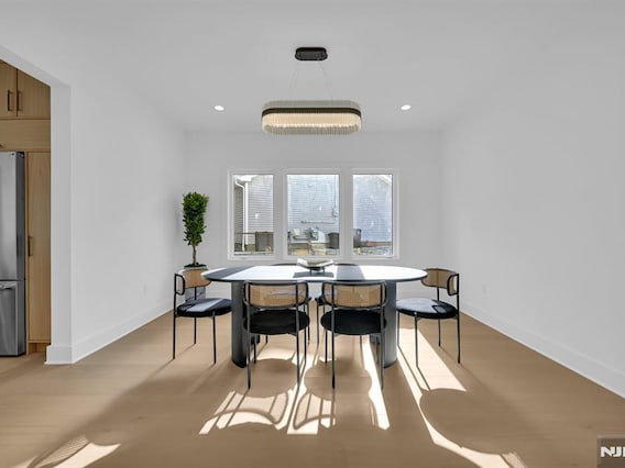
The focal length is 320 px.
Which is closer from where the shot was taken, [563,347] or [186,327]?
[563,347]

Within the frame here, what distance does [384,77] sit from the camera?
137 inches

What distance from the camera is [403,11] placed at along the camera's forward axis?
2453mm

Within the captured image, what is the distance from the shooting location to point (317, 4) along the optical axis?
238cm

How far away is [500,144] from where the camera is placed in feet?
12.4

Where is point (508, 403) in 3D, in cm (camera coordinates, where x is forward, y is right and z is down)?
(224, 139, 120)

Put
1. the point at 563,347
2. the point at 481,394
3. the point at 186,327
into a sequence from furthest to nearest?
the point at 186,327 > the point at 563,347 > the point at 481,394

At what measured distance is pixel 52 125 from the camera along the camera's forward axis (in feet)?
9.61

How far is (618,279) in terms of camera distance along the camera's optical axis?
7.78 feet

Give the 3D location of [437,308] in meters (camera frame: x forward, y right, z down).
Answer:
(2.90, 1.14, 0.68)

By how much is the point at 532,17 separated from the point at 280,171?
3.81 metres

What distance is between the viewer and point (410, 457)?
67.9 inches

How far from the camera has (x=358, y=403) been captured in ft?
7.37

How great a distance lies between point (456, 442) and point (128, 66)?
427cm

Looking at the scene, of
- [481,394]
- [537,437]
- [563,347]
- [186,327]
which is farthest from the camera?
[186,327]

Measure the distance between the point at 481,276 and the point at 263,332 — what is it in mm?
3153

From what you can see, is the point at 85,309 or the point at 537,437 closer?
the point at 537,437

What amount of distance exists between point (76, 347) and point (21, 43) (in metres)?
2.60

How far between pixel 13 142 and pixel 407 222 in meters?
5.09

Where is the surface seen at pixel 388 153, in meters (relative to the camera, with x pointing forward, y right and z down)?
(5.38, 1.30, -1.37)

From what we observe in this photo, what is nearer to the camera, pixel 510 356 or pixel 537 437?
pixel 537 437

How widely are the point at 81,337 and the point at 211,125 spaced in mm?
3454

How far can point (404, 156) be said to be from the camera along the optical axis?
212 inches
